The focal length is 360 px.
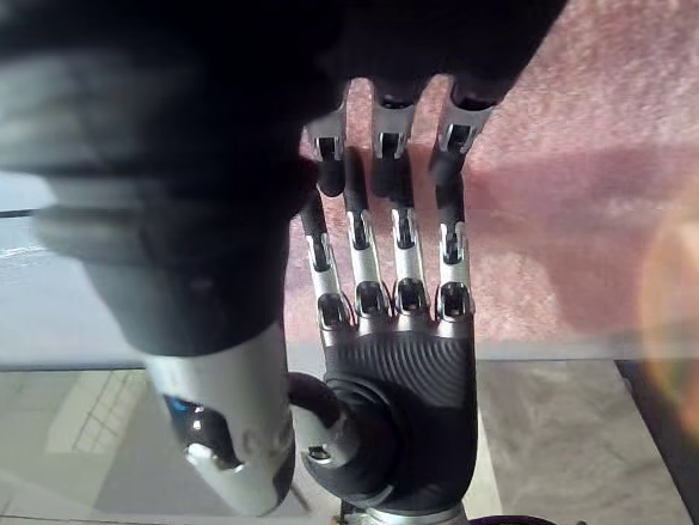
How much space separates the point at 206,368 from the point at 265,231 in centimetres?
3.0

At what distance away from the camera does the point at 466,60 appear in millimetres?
71

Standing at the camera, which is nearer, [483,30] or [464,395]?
[483,30]

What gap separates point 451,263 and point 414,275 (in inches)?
0.78

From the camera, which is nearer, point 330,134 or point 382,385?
point 330,134

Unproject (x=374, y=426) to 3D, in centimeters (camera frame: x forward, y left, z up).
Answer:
(17.0, -1.2, -7.8)

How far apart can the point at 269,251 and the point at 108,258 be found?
2.7cm

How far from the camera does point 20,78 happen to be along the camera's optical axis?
0.047 m

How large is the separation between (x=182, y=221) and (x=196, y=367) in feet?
0.098

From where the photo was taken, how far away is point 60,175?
0.176 ft

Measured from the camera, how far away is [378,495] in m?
0.179

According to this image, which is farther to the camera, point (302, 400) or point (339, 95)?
point (302, 400)

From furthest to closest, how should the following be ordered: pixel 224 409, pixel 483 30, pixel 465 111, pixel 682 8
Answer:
pixel 682 8 > pixel 465 111 > pixel 224 409 > pixel 483 30

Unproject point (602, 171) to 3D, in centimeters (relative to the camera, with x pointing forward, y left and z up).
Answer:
(23.1, -15.3, 5.5)

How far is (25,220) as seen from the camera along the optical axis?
25.7 cm

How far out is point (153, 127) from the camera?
5.1 cm

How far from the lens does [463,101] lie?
0.377ft

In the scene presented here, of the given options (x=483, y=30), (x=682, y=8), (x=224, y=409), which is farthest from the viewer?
(x=682, y=8)

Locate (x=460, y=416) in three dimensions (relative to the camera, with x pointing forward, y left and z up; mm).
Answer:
(181, -55, -77)

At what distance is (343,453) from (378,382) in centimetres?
4.2

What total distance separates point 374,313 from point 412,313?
0.79 inches

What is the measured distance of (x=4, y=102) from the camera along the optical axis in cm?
4.9

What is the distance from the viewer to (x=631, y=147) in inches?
8.63
